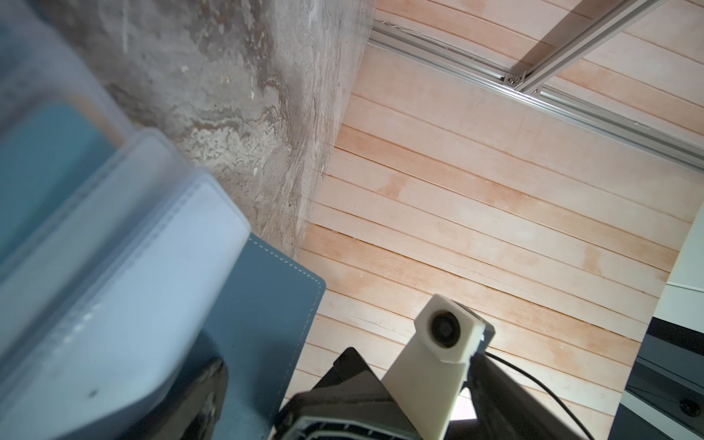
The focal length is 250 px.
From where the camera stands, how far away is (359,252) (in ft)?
2.070

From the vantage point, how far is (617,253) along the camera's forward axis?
0.647m

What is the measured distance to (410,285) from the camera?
2.100ft

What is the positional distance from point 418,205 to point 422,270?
0.515 ft

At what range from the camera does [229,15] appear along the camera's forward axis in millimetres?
92

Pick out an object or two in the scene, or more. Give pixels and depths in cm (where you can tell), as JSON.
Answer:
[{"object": "holder", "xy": [267, 316], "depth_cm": 11.4}, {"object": "sleeves", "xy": [125, 274]}]

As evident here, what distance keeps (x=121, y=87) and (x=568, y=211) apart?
857mm

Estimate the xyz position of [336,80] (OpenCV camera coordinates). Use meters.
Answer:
(-0.011, -0.184, 0.331)

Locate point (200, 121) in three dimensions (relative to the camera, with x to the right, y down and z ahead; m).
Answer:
(-0.055, -0.038, 0.095)

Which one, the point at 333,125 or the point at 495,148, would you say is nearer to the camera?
the point at 333,125

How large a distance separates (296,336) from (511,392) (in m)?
0.089

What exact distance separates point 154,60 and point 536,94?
76.5cm

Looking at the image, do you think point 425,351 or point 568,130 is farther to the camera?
point 568,130

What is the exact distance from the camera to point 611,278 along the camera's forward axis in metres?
0.652

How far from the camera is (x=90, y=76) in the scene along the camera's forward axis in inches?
2.16

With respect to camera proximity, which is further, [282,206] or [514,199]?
[514,199]

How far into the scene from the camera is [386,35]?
0.572 meters

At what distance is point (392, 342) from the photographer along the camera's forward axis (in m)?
0.644
